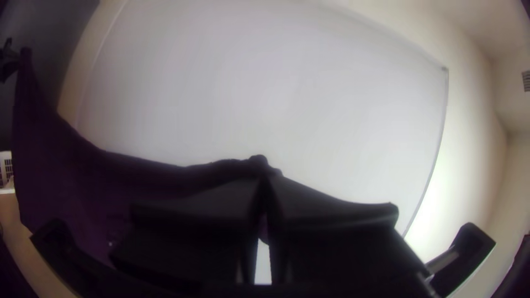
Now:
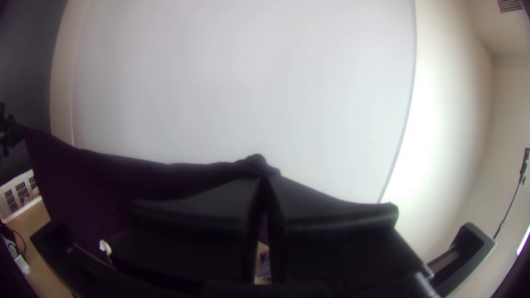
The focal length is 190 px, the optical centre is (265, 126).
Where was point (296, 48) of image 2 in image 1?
[330, 125]
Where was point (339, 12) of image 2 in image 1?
[380, 90]
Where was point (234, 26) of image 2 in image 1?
[269, 85]
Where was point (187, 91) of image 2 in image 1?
[204, 143]
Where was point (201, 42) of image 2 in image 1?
[230, 94]
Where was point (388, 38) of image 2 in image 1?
[421, 123]
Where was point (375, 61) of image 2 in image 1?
[404, 148]
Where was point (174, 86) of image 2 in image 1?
[191, 133]
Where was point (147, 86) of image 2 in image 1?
[162, 122]
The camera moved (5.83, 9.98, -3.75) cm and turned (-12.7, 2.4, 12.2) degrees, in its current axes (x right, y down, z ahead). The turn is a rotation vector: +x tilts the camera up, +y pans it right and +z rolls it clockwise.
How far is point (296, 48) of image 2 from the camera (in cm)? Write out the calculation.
Same point in image 1: (330, 125)
Lens distortion: too large to triangulate
Estimated depth ≈ 63.6 cm
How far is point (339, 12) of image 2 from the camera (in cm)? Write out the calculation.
Same point in image 1: (380, 90)
Lens distortion: too large to triangulate
Estimated depth ≈ 60.2 cm
